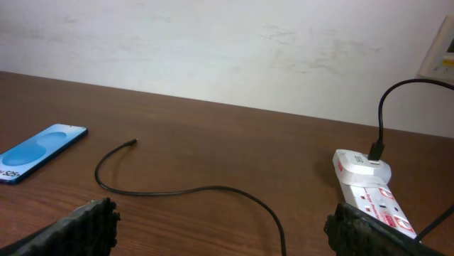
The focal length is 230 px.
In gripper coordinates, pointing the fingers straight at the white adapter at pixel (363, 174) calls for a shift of 19.8 cm to the right and 12.8 cm down.
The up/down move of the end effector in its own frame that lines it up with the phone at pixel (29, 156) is 12.4 cm down.
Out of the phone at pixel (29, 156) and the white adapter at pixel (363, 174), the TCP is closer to the white adapter.
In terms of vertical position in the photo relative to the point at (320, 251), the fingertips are further up.
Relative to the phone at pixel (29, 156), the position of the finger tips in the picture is lower.
